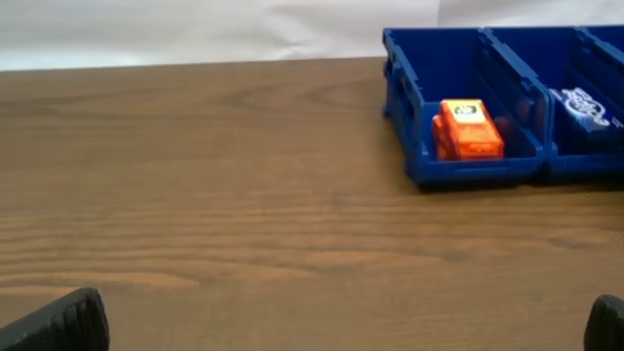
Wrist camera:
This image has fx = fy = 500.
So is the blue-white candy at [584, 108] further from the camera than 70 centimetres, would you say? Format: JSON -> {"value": false}
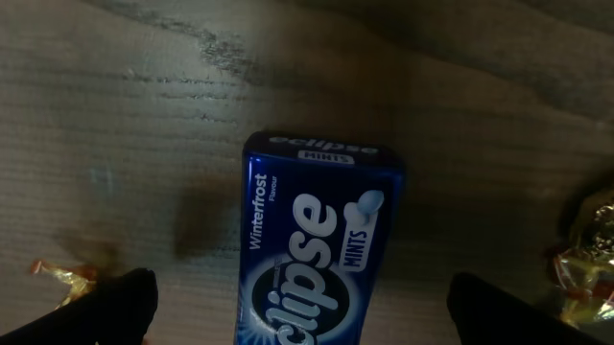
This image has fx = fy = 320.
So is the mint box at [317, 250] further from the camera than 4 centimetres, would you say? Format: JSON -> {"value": true}
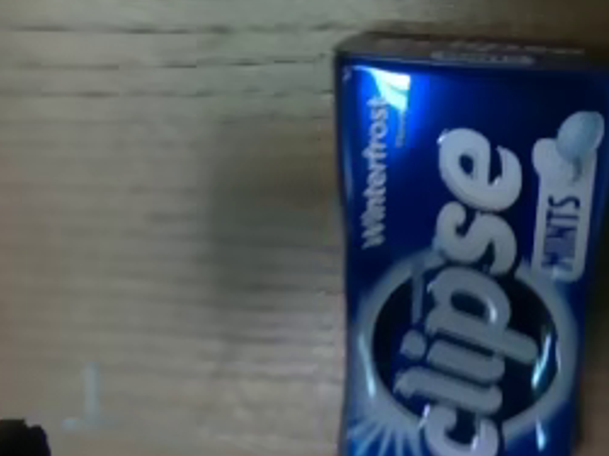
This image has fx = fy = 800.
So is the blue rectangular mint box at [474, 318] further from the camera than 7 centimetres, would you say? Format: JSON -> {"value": true}
